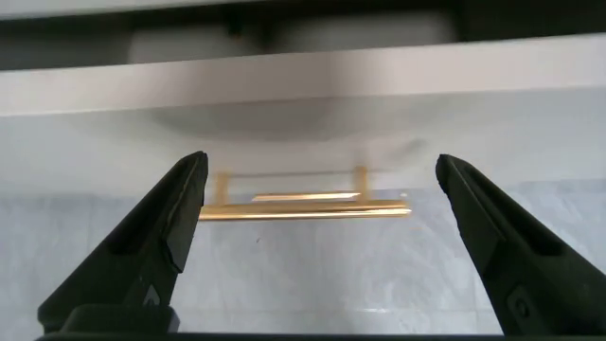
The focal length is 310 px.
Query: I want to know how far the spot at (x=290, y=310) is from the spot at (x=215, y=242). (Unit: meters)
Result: 0.212
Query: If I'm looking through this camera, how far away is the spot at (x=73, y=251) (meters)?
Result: 0.707
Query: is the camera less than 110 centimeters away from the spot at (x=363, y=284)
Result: yes
